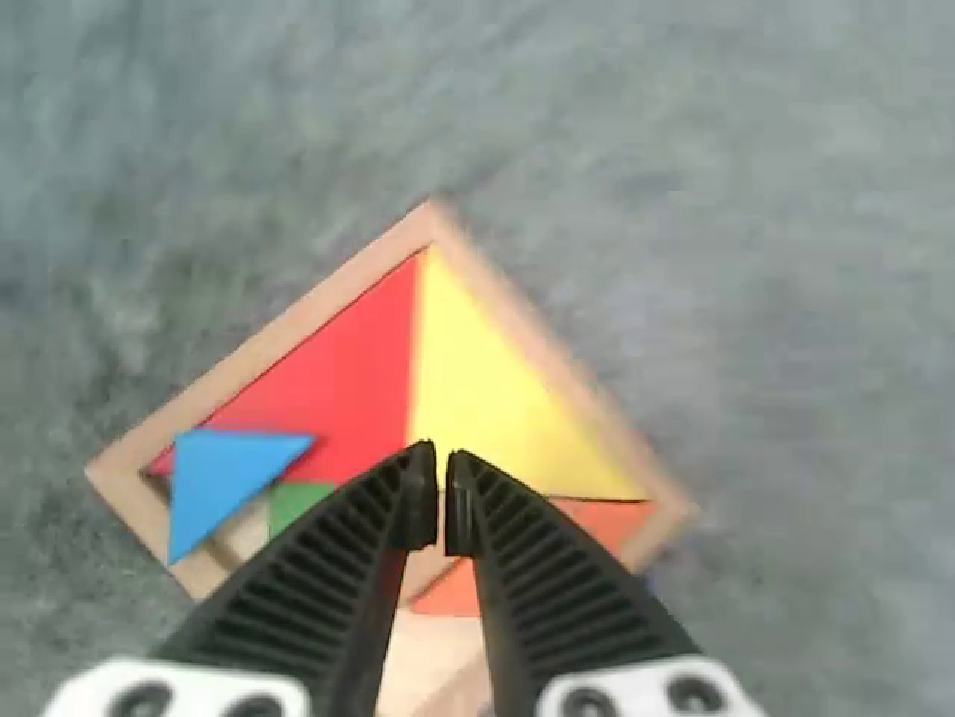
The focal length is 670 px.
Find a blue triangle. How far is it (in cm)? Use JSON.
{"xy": [224, 466], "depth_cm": 17.9}
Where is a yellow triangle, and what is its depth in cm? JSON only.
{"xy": [482, 402], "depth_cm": 19.6}
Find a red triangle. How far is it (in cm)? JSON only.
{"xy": [339, 389], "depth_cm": 19.0}
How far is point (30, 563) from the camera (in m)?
0.183
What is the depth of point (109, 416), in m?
0.189
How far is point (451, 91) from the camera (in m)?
0.211
